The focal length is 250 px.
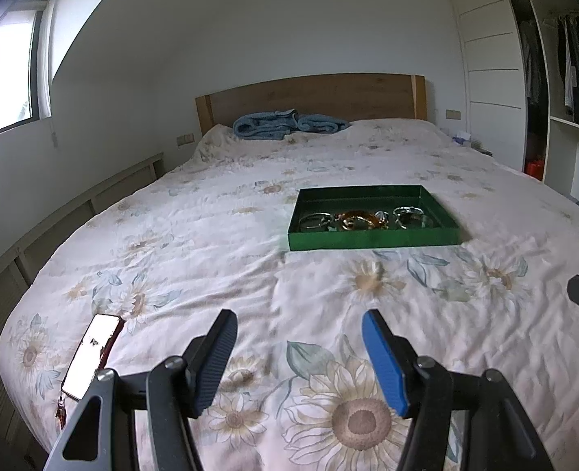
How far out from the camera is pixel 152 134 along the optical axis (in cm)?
183.7

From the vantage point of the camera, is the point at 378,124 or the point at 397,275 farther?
the point at 378,124

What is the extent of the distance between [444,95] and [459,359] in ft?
7.52

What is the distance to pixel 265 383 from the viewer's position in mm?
217

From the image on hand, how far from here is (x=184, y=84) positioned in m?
1.72

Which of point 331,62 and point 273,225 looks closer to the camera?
point 273,225

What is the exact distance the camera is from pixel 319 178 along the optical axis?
2.452 feet

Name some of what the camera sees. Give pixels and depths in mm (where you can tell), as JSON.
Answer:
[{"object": "green tray", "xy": [373, 241], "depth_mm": 388}, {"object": "phone", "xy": [92, 355]}, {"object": "jewelry", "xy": [361, 221], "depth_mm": 457}, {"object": "blue towel", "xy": [287, 125], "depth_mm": 1516}]

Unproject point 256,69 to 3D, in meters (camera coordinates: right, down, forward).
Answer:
(-0.272, -1.319, 1.670)

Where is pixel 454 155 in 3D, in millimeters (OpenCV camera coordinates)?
(747, -374, 921)

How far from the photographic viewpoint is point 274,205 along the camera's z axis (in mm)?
603

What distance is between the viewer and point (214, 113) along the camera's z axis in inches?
70.99

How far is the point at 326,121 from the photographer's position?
151.9 centimetres

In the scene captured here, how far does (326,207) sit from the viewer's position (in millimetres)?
556

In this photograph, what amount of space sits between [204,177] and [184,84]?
1325mm

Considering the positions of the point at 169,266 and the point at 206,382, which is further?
the point at 169,266

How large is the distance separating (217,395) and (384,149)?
118.5cm

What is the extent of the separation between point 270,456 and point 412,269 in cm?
30.0
